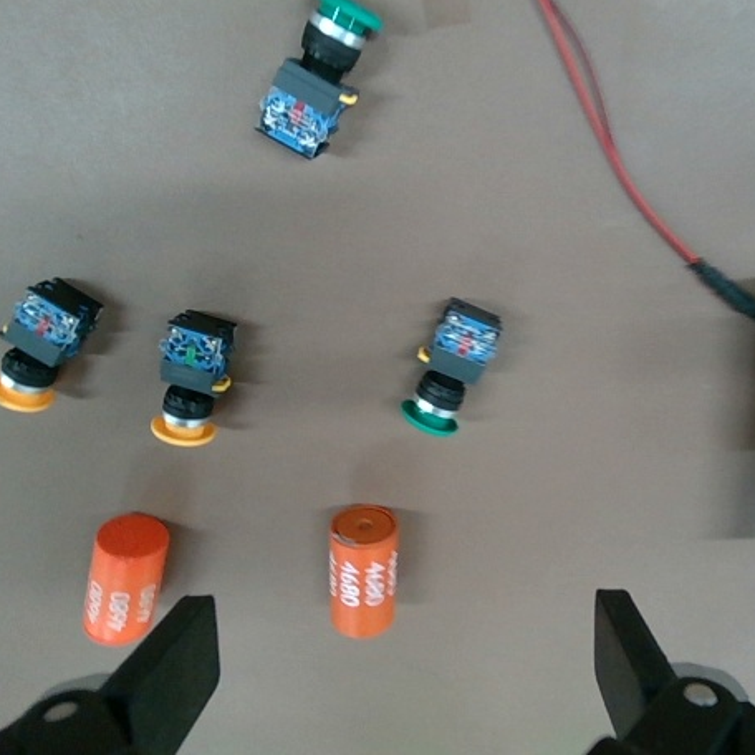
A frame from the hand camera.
The orange cylinder seen at (131, 547) lies to the gripper's left.
Depth-wise, along the approach, the orange cylinder seen at (131, 547) lies in front of the fingers by 26.1cm.
